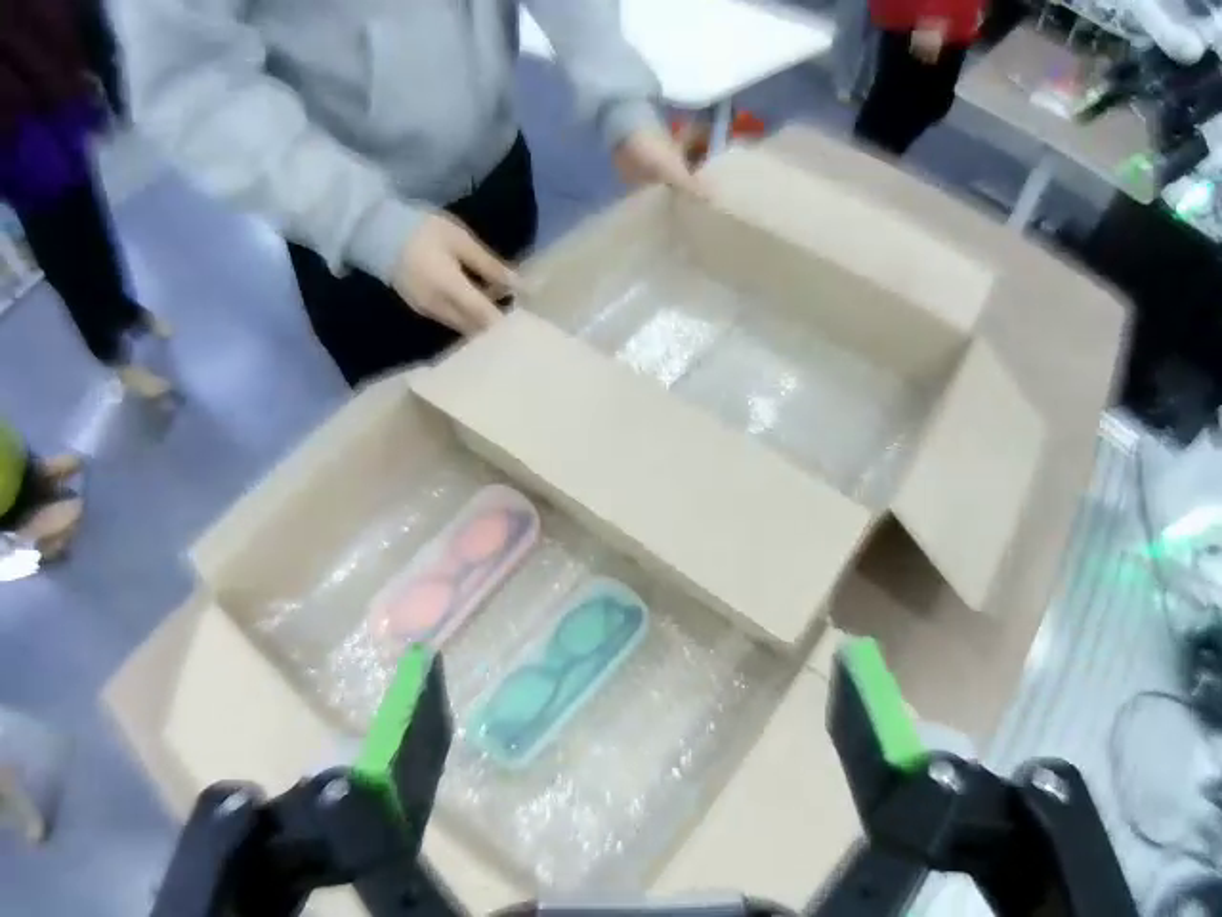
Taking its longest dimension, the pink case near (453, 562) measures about 16.9 centimetres.
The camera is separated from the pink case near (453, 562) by 56.0 centimetres.
